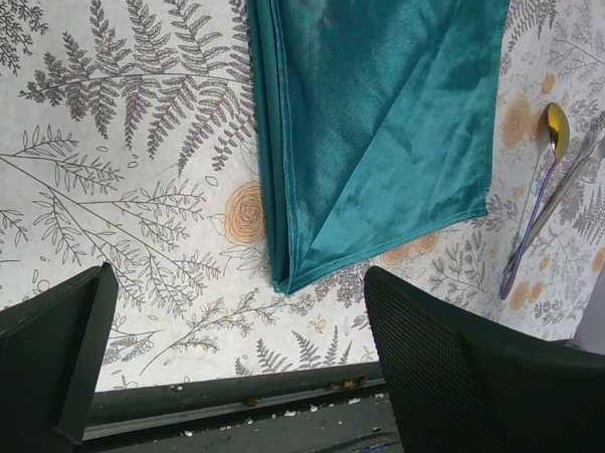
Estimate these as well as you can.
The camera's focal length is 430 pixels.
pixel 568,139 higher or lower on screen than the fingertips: higher
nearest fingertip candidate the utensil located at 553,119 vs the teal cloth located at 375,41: the teal cloth
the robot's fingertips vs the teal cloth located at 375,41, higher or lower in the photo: lower
